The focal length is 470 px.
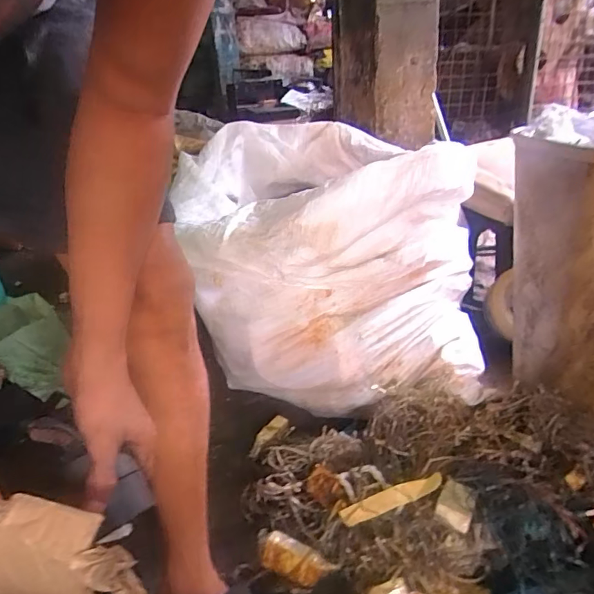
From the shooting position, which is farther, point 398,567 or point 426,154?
point 426,154

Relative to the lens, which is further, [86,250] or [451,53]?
[451,53]

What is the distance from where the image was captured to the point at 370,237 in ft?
2.519

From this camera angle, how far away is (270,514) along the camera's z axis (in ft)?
2.357

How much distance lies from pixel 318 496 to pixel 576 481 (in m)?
0.350

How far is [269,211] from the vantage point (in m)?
0.817

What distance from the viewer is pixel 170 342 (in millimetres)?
455

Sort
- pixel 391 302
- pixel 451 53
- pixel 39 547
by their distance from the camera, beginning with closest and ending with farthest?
1. pixel 39 547
2. pixel 391 302
3. pixel 451 53

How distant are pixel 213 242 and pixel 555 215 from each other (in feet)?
1.738

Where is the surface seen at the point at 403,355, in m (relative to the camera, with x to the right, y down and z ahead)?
(0.191, 0.105, 0.840)

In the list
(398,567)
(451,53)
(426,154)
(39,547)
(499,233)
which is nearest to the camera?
(39,547)

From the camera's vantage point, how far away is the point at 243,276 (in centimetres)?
76.4

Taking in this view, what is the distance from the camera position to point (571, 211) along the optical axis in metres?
0.650

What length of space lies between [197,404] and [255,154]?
0.916 meters

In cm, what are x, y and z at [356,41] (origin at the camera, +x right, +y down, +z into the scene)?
(18.6, -79.6, 145.2)

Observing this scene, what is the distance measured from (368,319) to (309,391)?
16.4cm

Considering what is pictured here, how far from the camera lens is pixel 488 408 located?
79.1cm

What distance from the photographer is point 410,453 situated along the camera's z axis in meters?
0.653

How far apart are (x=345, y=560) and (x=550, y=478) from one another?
292 millimetres

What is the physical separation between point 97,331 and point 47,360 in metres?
0.781

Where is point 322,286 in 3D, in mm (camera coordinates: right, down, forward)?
(43, -17, 780)

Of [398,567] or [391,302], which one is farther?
[391,302]

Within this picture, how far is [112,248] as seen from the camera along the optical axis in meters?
0.380
